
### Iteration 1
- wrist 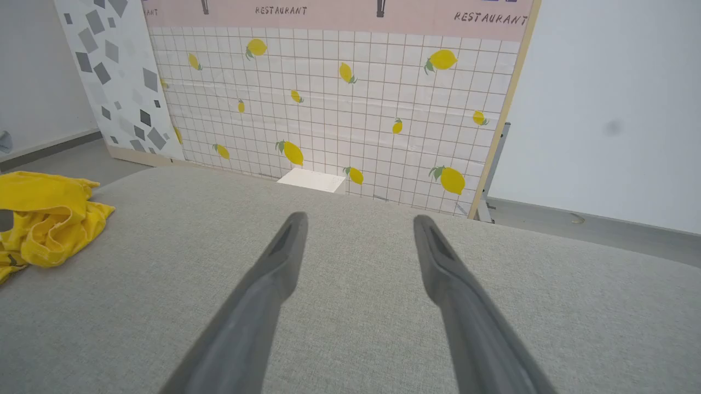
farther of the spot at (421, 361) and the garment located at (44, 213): The garment located at (44, 213).
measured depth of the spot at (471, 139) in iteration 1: 32.1 inches.
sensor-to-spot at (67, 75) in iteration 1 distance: 57.2 inches.

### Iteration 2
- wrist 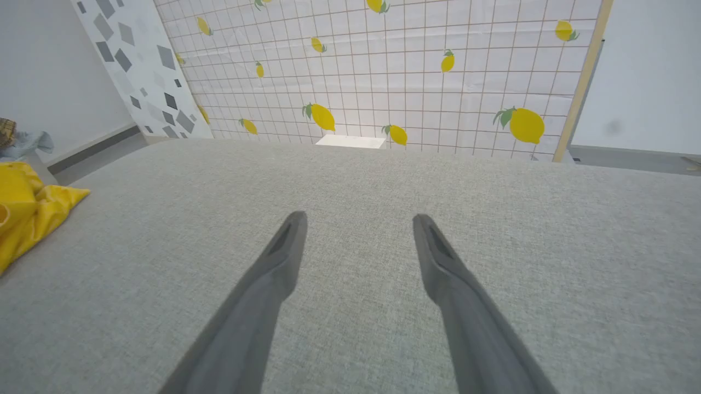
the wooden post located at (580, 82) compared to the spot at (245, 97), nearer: The wooden post located at (580, 82).
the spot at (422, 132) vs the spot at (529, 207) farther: The spot at (422, 132).
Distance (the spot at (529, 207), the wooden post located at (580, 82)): 23.1 inches.
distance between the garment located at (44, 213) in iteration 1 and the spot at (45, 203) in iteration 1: 0.5 inches.
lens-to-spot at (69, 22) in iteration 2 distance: 52.0 inches.
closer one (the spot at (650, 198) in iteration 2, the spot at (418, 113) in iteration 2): The spot at (650, 198) in iteration 2.
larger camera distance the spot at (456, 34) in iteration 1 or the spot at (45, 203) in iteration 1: The spot at (456, 34) in iteration 1.
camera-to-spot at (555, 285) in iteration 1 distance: 11.8 inches.
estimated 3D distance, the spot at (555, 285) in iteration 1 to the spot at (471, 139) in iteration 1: 23.5 inches.
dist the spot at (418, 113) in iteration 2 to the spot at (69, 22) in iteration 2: 74.0 inches.
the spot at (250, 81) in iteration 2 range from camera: 37.1 inches.
